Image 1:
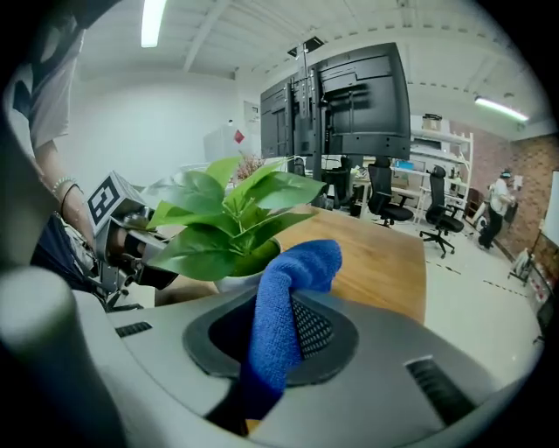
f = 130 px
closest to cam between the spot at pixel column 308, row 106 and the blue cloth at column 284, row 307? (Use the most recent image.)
The blue cloth at column 284, row 307
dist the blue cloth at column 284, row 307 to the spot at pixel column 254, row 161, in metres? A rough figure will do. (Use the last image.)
Approx. 0.72 m
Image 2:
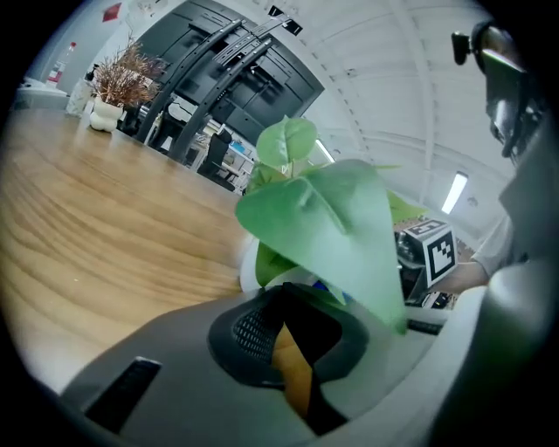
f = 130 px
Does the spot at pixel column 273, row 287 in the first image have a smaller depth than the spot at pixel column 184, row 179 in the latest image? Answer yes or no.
Yes
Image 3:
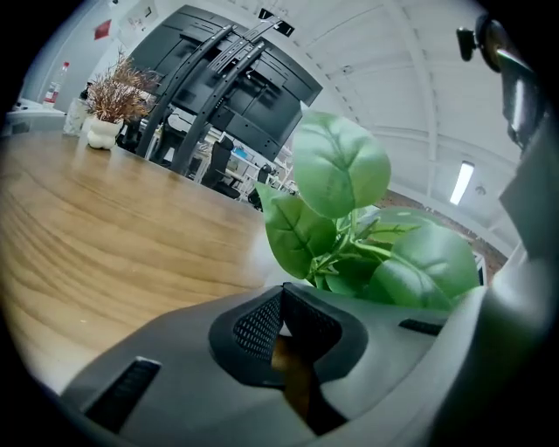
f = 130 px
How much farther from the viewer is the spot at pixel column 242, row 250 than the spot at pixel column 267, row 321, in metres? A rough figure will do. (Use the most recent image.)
Approx. 0.17 m
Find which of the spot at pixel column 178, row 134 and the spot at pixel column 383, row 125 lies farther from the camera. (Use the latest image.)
The spot at pixel column 383, row 125
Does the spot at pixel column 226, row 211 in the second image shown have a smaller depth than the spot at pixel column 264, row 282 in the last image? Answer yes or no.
No
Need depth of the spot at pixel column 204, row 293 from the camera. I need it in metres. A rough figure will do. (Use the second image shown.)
Approx. 0.12 m
